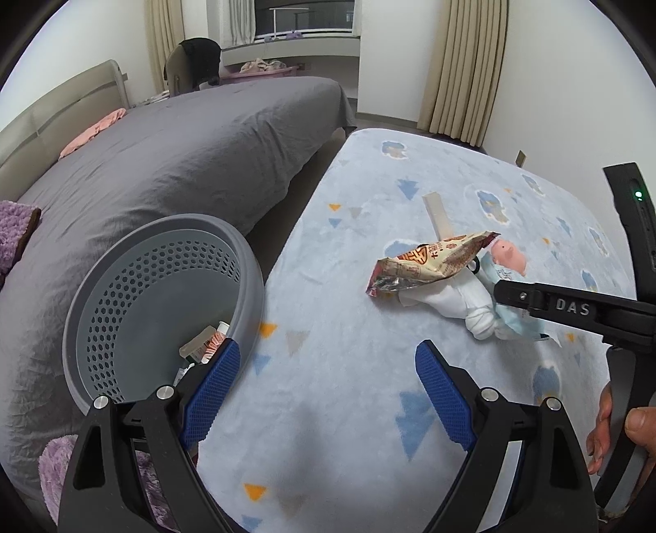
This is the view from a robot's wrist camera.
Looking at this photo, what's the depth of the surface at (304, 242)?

approximately 268 millimeters

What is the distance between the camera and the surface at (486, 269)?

approximately 234 millimeters

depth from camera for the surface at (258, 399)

approximately 166 millimeters

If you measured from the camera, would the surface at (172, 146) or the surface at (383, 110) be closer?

the surface at (172, 146)

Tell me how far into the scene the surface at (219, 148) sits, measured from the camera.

approximately 464 millimeters

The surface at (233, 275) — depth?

approximately 309 millimeters

